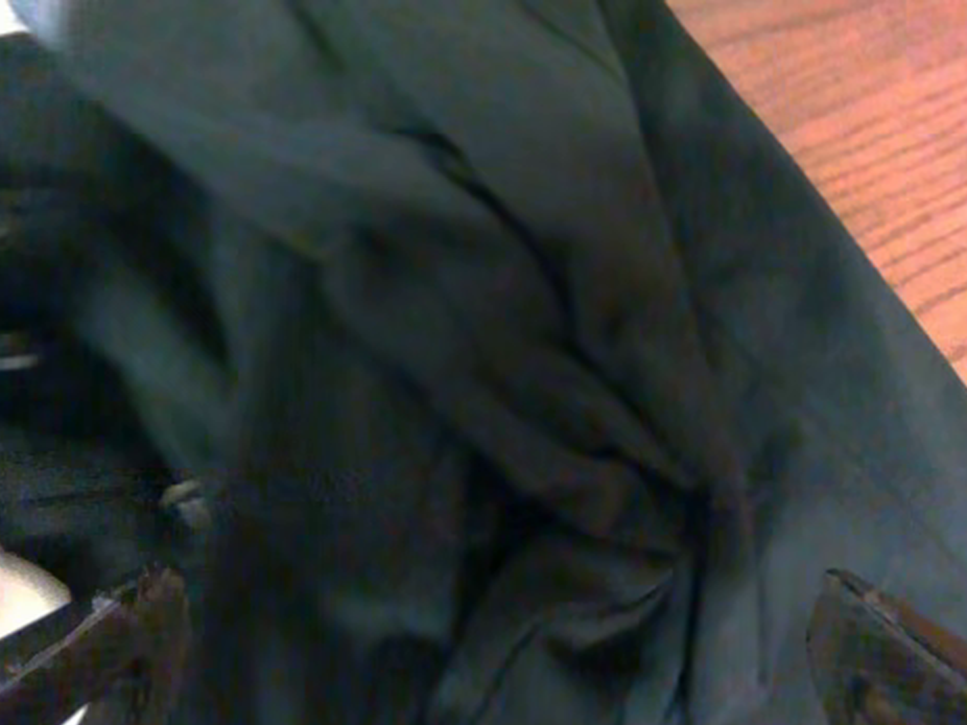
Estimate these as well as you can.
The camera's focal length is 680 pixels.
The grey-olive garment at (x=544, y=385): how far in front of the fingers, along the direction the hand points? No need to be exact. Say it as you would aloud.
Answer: nine centimetres
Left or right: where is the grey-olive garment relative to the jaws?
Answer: right
